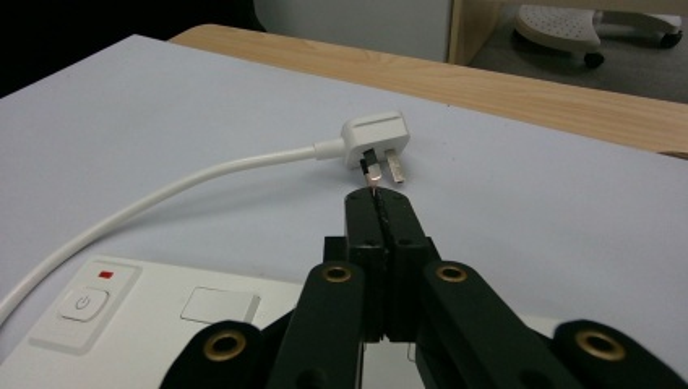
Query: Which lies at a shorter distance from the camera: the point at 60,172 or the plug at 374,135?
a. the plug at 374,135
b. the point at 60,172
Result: a. the plug at 374,135
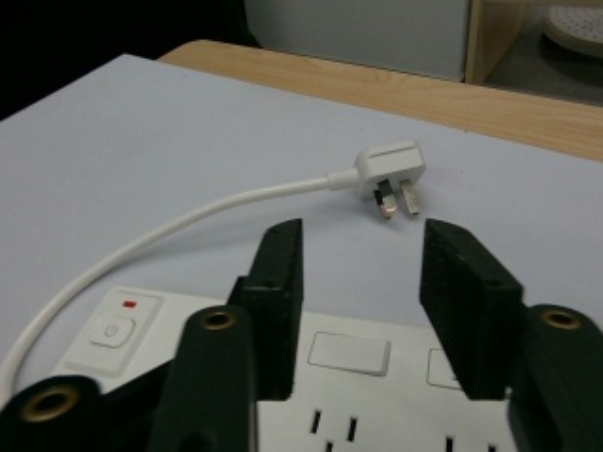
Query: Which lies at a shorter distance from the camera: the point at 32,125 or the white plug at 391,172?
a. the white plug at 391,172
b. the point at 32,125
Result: a. the white plug at 391,172
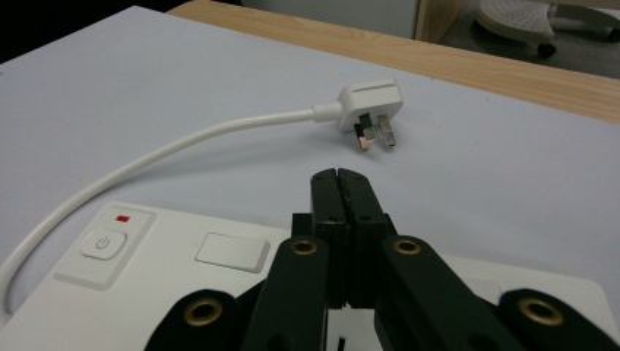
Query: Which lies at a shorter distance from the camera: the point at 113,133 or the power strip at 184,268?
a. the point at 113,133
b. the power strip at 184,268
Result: b. the power strip at 184,268
